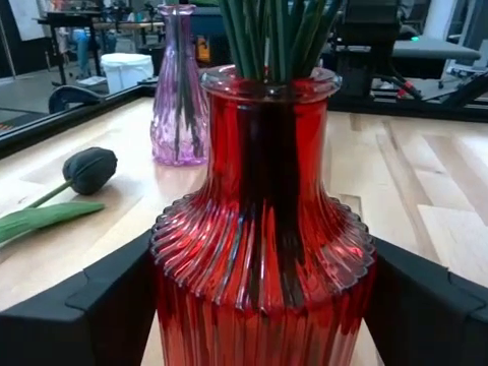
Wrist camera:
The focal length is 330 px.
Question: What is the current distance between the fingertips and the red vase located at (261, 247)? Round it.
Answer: 0.04 m

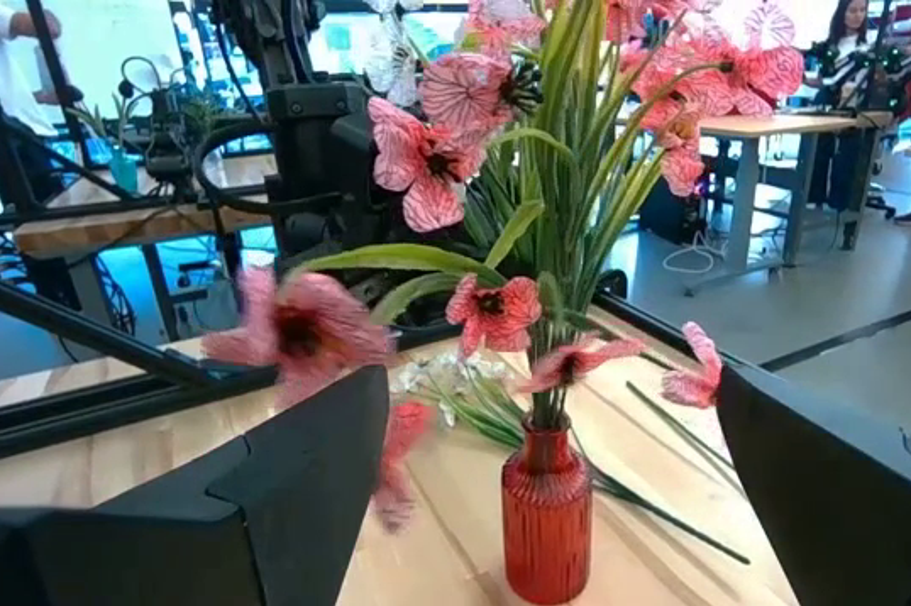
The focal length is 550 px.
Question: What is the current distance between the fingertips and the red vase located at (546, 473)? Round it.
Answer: 0.24 m

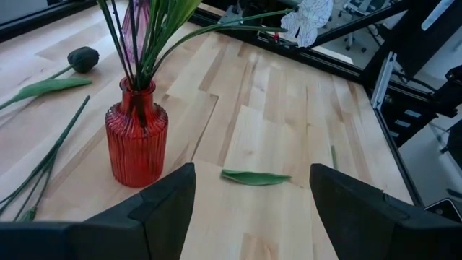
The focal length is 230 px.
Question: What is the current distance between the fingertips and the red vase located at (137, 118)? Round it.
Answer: 0.15 m

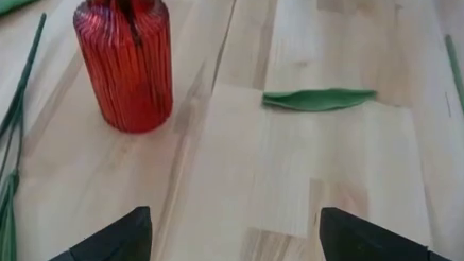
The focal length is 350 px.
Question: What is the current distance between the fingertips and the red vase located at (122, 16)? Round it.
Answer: 0.15 m

